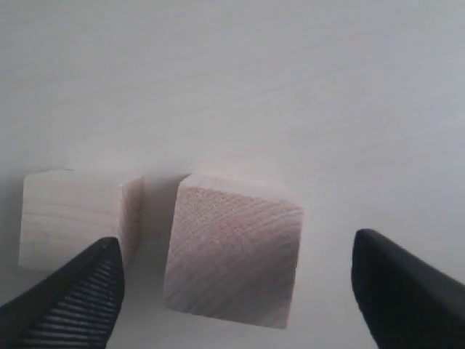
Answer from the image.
Input: If the camera were pointing due south, would the largest cube at (233, 254) be west or east of the smallest pale cube at (73, 209)?
Output: west
Input: Turn the picture a quarter turn clockwise: would the largest cube at (233, 254) be below or above the smallest pale cube at (73, 209)?
Output: below
